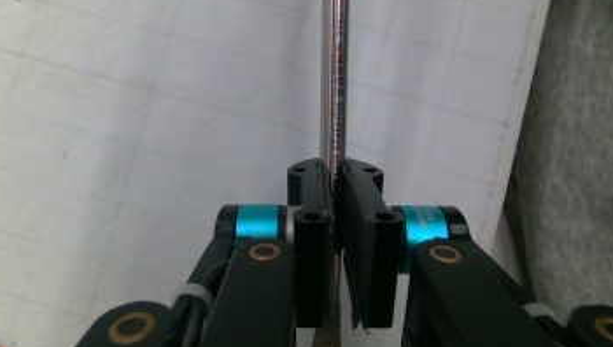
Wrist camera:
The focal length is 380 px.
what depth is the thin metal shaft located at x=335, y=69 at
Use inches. 3.7 in.
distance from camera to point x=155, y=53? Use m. 0.128 m.
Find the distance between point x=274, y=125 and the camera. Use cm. 12.8 cm.
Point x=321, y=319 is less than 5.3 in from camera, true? Yes.
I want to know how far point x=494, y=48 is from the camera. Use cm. 13.2 cm.
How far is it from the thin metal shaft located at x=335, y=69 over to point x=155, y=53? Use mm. 69 mm.
